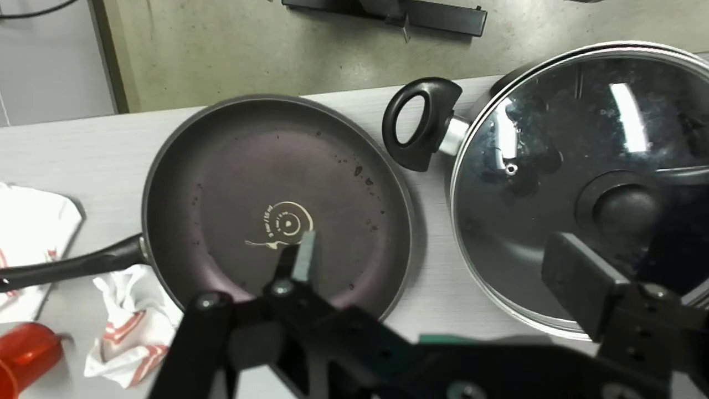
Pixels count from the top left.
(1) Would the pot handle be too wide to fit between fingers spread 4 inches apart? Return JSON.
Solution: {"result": false}
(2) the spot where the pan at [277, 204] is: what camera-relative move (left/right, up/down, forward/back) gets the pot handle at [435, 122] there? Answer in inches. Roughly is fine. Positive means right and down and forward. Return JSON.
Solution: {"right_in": -7, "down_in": 3, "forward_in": 6}
